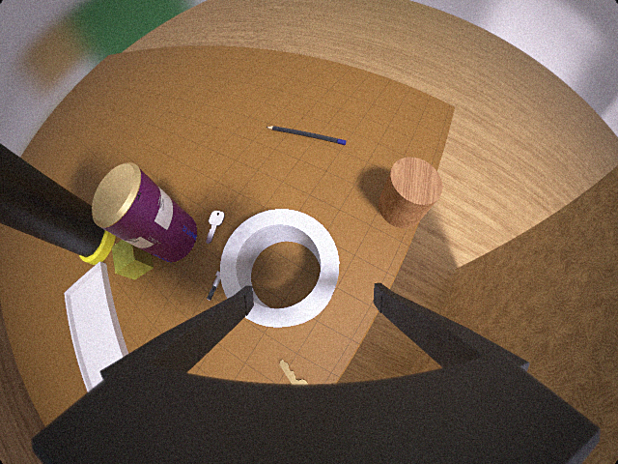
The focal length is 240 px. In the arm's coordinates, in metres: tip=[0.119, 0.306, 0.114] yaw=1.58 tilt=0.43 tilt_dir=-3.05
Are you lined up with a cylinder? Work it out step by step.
Cylinder: pixel (409, 192)
Going straight down, the gripper lands at: (315, 299)
Gap right in the image ≈ 0.092 m
Gap up in the image ≈ 0.091 m
Image right, in the arm's axes = (cos(yaw), sin(yaw)) = (cos(1.58), sin(1.58)) = (-0.009, 1.000)
Image up, in the arm's axes = (-sin(yaw), cos(yaw)) = (-1.000, -0.009)
Move = gap right × image right + gap up × image up = 0.092 × (-0.009, 1.000) + 0.091 × (-1.000, -0.009) = (-0.092, 0.091) m
New position = tip + move = (0.119, 0.306) + (-0.092, 0.091) = (0.027, 0.397) m
Distance to move = √((-0.092)² + 0.091²) = 0.129 m
Lined up (within 0.02 m)? 0.129 ≥ 0.02, so no
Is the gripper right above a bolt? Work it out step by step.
Bolt: pixel (214, 286)
Going straight down, the gripper lands at: (315, 299)
Gap right in the image ≈ -0.110 m
Gap up in the image ≈ 0.016 m
Image right, in the arm's axes = (cos(yaw), sin(yaw)) = (cos(1.58), sin(1.58)) = (-0.009, 1.000)
Image up, in the arm's axes = (-sin(yaw), cos(yaw)) = (-1.000, -0.009)
Move = gap right × image right + gap up × image up = -0.110 × (-0.009, 1.000) + 0.016 × (-1.000, -0.009) = (-0.015, -0.110) m
New position = tip + move = (0.119, 0.306) + (-0.015, -0.110) = (0.104, 0.196) m
Distance to move = √((-0.015)² + (-0.110)²) = 0.111 m
Lined up (within 0.02 m)? 0.111 ≥ 0.02, so no
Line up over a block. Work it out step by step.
Block: pixel (130, 260)
Going straight down, the gripper lands at: (315, 299)
Gap right in the image ≈ -0.213 m
Gap up in the image ≈ 0.036 m
Image right, in the arm's axes = (cos(yaw), sin(yaw)) = (cos(1.58), sin(1.58)) = (-0.009, 1.000)
Image up, in the arm's axes = (-sin(yaw), cos(yaw)) = (-1.000, -0.009)
Move = gap right × image right + gap up × image up = -0.213 × (-0.009, 1.000) + 0.036 × (-1.000, -0.009) = (-0.034, -0.213) m
New position = tip + move = (0.119, 0.306) + (-0.034, -0.213) = (0.085, 0.093) m
Distance to move = √((-0.034)² + (-0.213)²) = 0.216 m
Already lined up (within 0.02 m)? 0.216 ≥ 0.02, so no
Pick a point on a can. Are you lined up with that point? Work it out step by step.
Can: pixel (143, 214)
Going straight down, the gripper lands at: (315, 299)
Gap right in the image ≈ -0.145 m
Gap up in the image ≈ 0.062 m
Image right, in the arm's axes = (cos(yaw), sin(yaw)) = (cos(1.58), sin(1.58)) = (-0.009, 1.000)
Image up, in the arm's axes = (-sin(yaw), cos(yaw)) = (-1.000, -0.009)
Move = gap right × image right + gap up × image up = -0.145 × (-0.009, 1.000) + 0.062 × (-1.000, -0.009) = (-0.061, -0.146) m
New position = tip + move = (0.119, 0.306) + (-0.061, -0.146) = (0.058, 0.160) m
Distance to move = √((-0.061)² + (-0.146)²) = 0.158 m
Lined up (within 0.02 m)? 0.158 ≥ 0.02, so no
